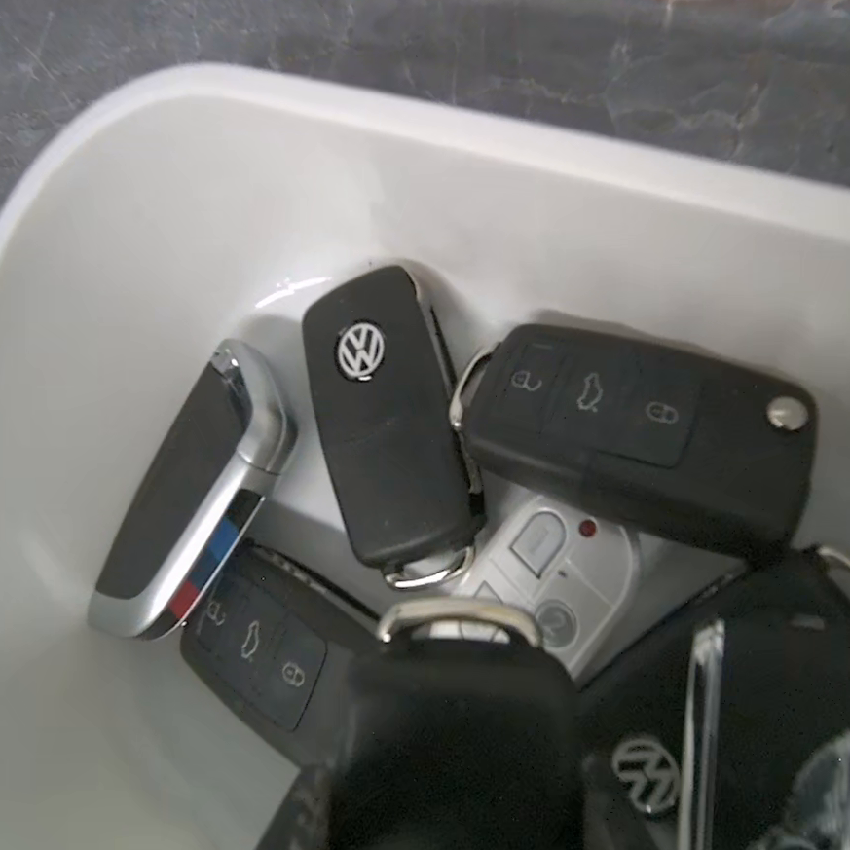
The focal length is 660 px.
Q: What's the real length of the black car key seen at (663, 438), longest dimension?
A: Approximately 6.4 cm.
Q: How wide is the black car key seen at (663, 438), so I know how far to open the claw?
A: Approximately 3.3 cm.
